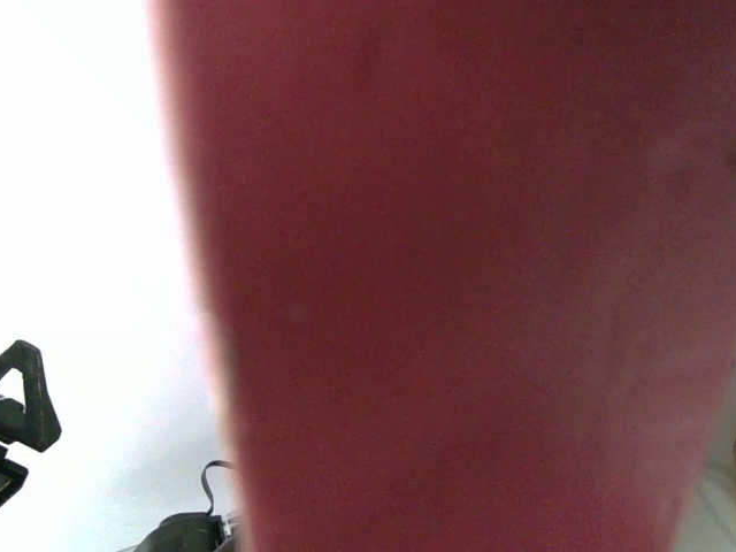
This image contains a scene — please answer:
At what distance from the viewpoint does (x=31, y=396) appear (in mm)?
327

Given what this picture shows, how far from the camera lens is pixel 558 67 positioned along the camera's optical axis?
0.085 meters

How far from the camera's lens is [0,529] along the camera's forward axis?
0.668 m

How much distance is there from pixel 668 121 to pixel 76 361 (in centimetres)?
71.8

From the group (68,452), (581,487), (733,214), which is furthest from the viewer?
(68,452)

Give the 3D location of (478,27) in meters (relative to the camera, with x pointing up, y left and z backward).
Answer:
(0.046, -0.021, -0.091)

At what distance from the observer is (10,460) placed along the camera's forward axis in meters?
0.346

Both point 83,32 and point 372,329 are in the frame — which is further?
point 83,32

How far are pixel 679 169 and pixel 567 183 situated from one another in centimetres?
1.8

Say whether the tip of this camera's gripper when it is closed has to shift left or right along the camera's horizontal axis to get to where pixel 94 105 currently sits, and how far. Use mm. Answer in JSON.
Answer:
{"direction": "left", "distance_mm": 312}

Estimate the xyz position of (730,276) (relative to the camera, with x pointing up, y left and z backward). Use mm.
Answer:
(0, -58, -75)

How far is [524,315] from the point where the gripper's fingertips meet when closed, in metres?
0.036

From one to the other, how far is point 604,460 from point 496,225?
0.051 m

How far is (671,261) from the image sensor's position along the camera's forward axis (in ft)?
0.266

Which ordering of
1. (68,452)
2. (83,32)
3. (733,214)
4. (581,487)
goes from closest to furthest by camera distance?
(733,214) → (581,487) → (83,32) → (68,452)

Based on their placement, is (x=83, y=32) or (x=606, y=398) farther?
(x=83, y=32)

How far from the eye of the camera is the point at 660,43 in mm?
75

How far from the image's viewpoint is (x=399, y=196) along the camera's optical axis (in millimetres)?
103

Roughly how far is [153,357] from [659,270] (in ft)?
2.294

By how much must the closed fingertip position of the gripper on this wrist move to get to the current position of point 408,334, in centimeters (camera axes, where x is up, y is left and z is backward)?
(2.2, -0.2, -1.2)

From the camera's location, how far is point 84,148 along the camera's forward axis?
0.575 metres

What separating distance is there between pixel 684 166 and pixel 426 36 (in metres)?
0.053

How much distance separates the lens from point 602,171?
0.085 meters

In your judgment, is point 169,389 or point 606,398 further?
point 169,389

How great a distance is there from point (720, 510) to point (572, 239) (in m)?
0.055

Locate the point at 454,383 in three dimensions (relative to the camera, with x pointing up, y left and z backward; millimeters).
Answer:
(-23, -18, -103)

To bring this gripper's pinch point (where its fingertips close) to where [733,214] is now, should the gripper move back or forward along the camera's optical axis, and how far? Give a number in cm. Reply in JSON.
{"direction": "back", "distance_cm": 2.2}
